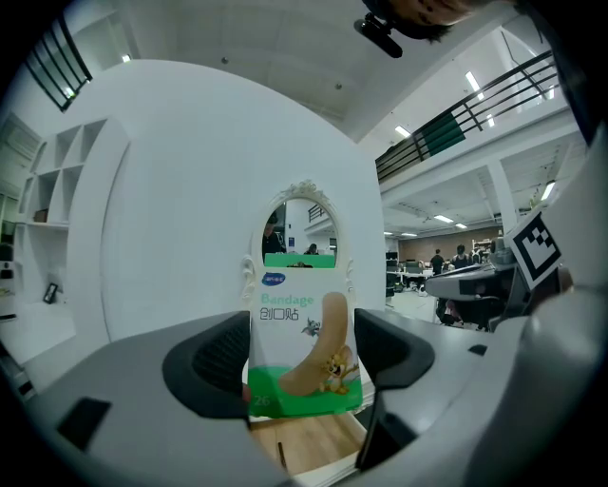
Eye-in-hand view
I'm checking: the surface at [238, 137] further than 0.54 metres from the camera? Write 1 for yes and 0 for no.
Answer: 1
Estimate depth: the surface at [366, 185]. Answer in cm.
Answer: Roughly 105.1 centimetres from the viewpoint.
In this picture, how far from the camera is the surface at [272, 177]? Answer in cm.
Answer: It's 76.1 centimetres away.
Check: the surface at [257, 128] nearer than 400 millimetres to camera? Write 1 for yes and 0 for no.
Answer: 0
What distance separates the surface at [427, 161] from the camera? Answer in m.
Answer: Approximately 2.114 metres.
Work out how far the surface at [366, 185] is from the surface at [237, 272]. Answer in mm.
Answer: About 1088 millimetres apart.
